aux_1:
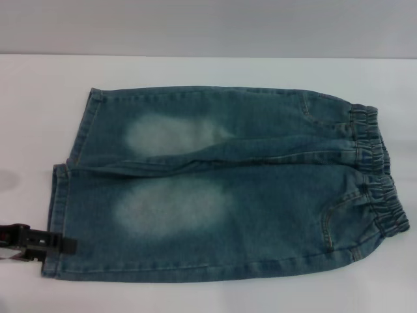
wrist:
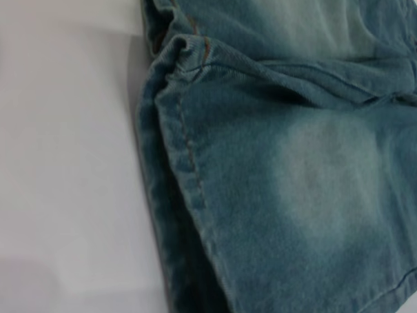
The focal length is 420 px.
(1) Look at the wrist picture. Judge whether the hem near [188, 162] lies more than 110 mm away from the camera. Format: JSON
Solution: {"result": true}
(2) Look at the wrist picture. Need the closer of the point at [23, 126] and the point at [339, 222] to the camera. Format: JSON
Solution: {"result": "point at [23, 126]"}
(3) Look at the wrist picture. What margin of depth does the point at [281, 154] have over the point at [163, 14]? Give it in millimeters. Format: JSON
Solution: {"result_mm": 48}
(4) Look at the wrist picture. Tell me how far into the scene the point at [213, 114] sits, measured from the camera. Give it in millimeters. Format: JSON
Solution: {"result_mm": 194}
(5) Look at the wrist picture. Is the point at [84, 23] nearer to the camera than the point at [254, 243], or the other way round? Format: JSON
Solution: {"result": "point at [84, 23]"}
